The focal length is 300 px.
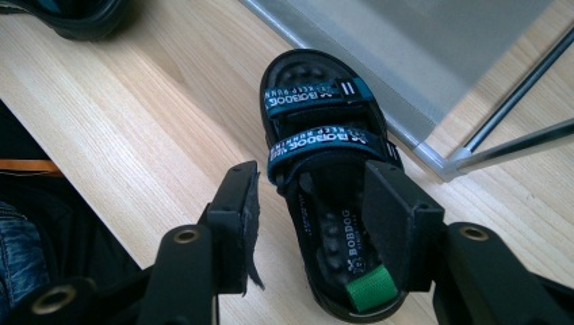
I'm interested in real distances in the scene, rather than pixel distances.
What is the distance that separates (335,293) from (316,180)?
82mm

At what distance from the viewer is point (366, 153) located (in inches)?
5.66

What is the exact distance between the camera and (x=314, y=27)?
25.3 cm

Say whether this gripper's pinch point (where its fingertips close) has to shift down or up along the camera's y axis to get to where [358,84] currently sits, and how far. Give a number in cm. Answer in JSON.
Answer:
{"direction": "up", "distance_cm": 5.6}

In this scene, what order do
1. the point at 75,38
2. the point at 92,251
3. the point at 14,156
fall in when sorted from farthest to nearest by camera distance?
1. the point at 14,156
2. the point at 92,251
3. the point at 75,38

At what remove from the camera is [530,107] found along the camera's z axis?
234 mm

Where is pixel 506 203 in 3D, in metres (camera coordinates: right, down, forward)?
(0.167, 0.031, 0.221)

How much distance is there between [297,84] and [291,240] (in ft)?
0.372

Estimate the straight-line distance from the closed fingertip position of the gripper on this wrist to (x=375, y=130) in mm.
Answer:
89

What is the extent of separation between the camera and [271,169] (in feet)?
0.492

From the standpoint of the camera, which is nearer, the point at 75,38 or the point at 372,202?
the point at 372,202

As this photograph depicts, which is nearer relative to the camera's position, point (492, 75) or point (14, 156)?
point (492, 75)

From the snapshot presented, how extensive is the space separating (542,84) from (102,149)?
1.190 ft

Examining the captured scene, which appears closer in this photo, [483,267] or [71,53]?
[483,267]

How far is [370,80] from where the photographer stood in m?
0.242

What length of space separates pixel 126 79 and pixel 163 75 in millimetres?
32

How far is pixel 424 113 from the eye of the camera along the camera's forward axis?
236 millimetres

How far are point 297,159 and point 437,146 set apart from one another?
141 millimetres

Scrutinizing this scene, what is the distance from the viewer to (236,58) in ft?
0.827

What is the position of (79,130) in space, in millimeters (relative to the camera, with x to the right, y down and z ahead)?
(-173, -26, 244)

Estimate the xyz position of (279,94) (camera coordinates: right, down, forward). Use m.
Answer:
(-0.004, -0.041, 0.179)

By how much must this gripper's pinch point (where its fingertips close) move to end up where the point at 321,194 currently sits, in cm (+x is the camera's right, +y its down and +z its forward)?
(1.5, 1.5, 8.7)

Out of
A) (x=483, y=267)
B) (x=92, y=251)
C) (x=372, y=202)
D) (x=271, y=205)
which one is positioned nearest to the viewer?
(x=483, y=267)

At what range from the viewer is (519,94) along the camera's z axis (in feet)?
0.761

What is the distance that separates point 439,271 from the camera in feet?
0.232

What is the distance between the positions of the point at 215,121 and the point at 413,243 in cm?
19.9

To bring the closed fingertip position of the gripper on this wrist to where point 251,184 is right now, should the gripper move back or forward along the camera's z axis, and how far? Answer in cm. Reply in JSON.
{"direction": "back", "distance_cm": 2.3}
